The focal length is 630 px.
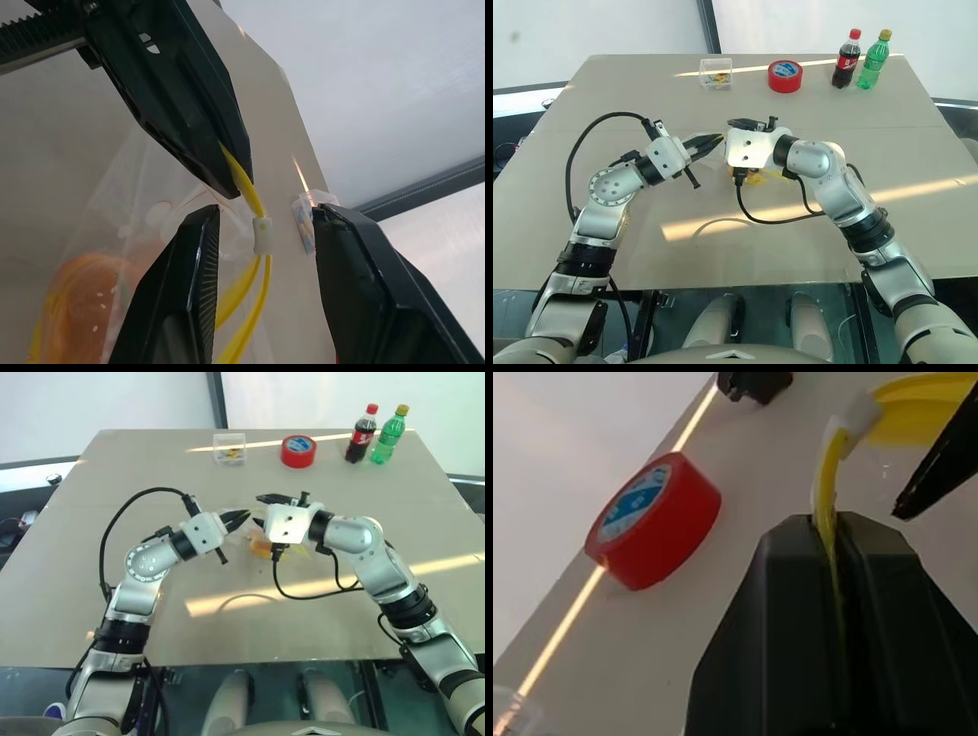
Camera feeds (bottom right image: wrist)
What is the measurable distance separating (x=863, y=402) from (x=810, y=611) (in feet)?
0.128

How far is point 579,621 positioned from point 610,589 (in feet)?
0.133

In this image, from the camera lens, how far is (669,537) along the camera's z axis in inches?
20.00

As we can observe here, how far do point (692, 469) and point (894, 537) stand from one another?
463 mm

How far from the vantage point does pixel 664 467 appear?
544 millimetres

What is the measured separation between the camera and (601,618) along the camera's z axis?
21.99 inches

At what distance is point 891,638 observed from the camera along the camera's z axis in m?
0.066

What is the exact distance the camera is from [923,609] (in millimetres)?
69

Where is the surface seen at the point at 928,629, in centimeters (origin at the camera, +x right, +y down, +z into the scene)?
(2.1, 0.8, 6.7)

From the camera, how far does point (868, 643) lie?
67 mm

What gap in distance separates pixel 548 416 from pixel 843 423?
84.3 centimetres

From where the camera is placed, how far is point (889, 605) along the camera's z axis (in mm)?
69

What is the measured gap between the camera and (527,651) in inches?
24.76

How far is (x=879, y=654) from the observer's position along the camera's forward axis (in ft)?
0.213

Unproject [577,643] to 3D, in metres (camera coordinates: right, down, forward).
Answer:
(-0.134, 0.076, 0.557)

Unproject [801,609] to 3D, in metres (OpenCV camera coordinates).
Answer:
(0.007, 0.006, 0.069)
